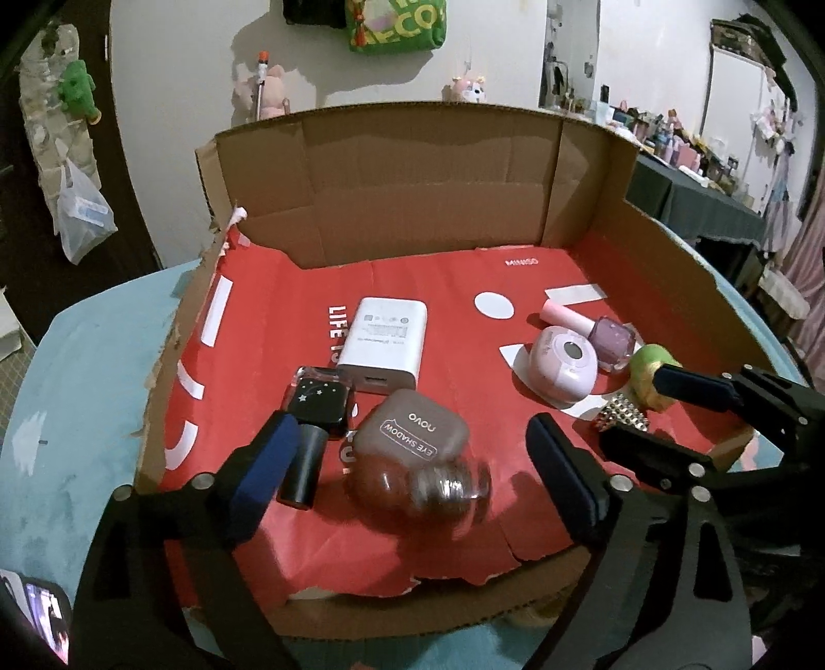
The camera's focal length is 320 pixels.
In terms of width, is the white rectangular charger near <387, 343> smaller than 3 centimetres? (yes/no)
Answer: No
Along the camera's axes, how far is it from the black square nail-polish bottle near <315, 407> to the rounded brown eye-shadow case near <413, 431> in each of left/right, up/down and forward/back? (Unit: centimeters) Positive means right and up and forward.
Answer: 4.9, -0.9, -0.6
